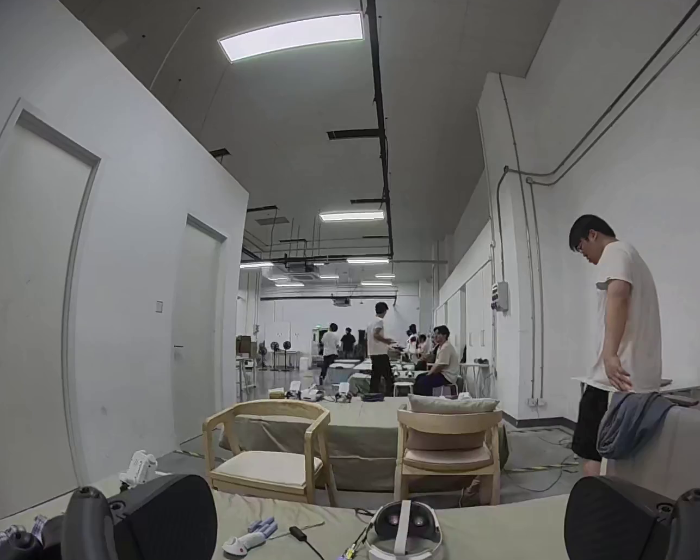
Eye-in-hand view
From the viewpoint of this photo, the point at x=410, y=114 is 5.277 m away.
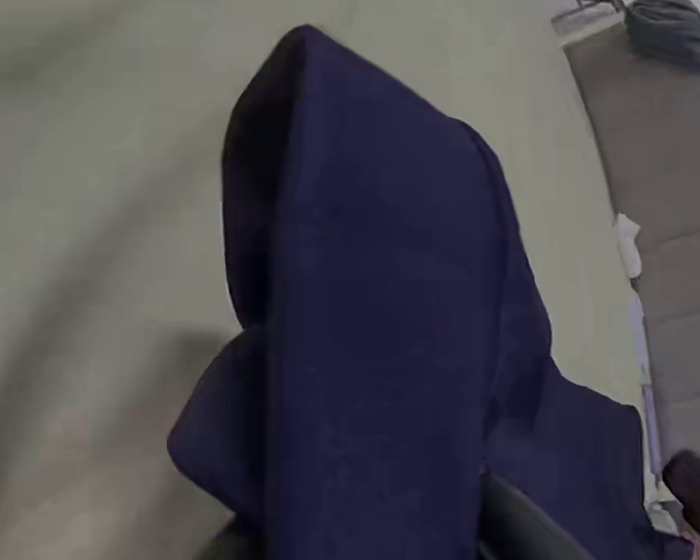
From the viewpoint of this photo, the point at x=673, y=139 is 0.818 m away.
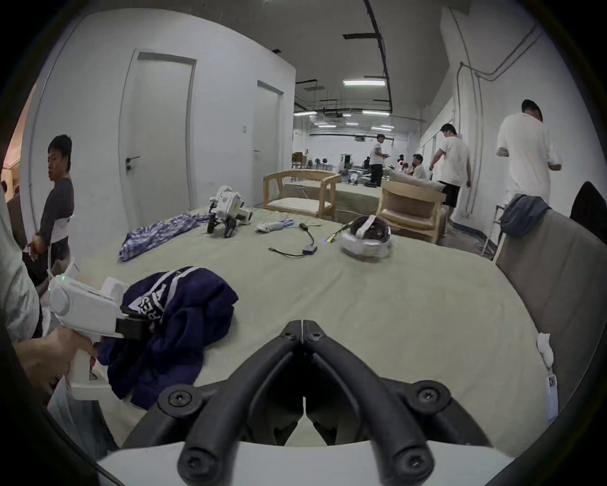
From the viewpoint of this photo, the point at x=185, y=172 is 1.777 m away.
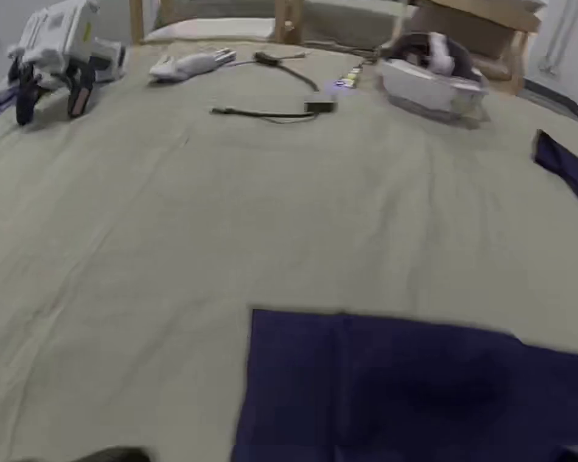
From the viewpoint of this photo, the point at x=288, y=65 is 0.630 m away.
